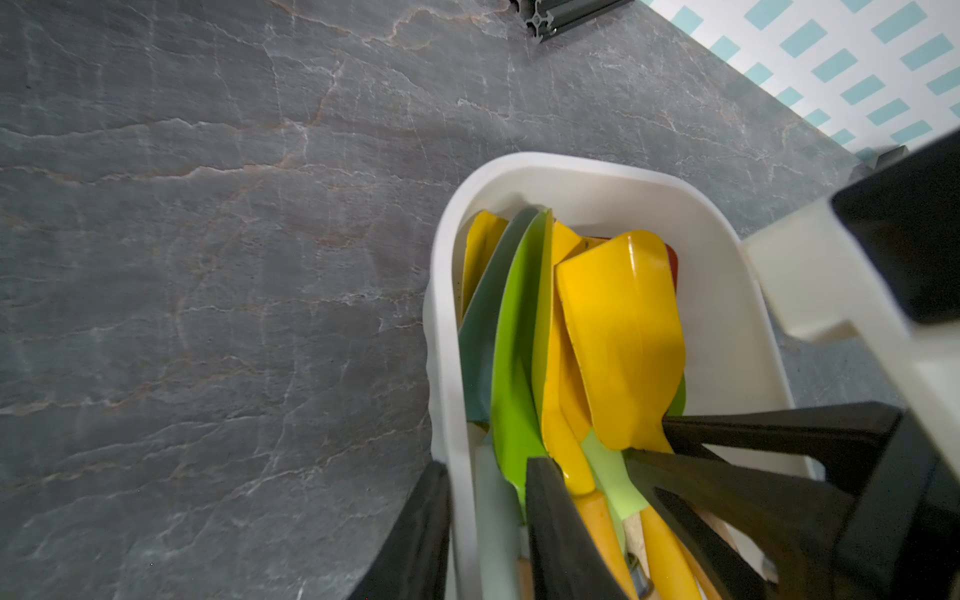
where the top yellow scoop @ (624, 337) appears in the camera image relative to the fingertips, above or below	Above.
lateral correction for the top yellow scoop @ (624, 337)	Right.
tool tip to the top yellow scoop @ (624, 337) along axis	6.8 cm.
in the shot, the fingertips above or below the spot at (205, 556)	Above.
